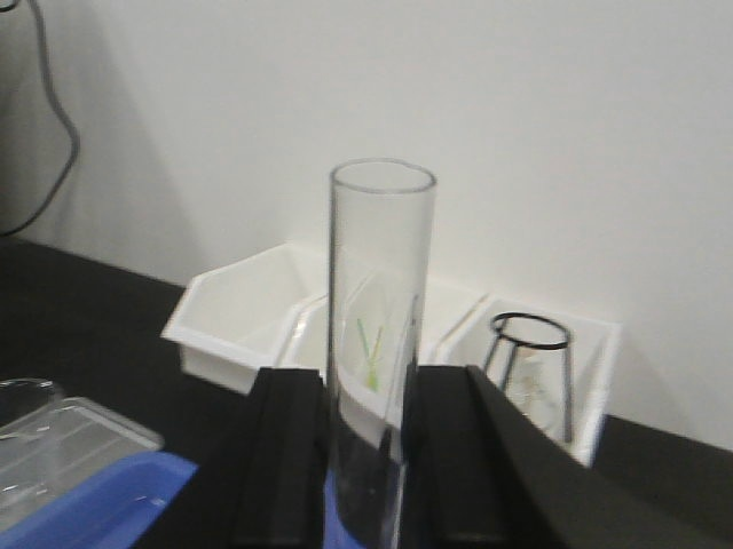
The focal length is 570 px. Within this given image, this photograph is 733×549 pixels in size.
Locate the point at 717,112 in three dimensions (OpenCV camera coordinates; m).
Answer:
(0.357, -0.146, 0.572)

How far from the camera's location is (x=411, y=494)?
0.323ft

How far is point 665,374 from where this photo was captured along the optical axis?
64.9cm

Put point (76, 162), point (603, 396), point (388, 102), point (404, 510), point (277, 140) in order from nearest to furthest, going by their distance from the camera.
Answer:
point (404, 510), point (603, 396), point (388, 102), point (277, 140), point (76, 162)

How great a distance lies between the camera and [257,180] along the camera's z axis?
33.86 inches

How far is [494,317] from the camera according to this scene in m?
0.617

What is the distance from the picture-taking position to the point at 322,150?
0.795 m

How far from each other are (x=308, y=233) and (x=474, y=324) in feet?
1.022

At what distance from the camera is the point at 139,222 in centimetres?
100.2

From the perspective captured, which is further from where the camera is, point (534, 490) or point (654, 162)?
point (654, 162)

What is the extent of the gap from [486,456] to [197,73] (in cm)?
88.3

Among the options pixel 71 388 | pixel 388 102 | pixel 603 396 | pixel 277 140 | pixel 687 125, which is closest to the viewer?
pixel 603 396

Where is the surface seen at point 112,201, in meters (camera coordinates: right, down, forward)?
(-0.449, -0.100, 1.022)

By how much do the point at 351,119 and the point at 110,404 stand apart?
455 millimetres

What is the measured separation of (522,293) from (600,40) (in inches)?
11.78

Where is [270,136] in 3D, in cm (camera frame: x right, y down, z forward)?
(-13.5, -17.8, 83.1)

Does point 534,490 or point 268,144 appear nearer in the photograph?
point 534,490

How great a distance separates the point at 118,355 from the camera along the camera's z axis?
0.727 m

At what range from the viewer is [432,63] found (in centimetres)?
69.4

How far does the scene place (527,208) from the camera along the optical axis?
0.680m

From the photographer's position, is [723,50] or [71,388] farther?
[71,388]

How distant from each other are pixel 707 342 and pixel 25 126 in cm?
110.5
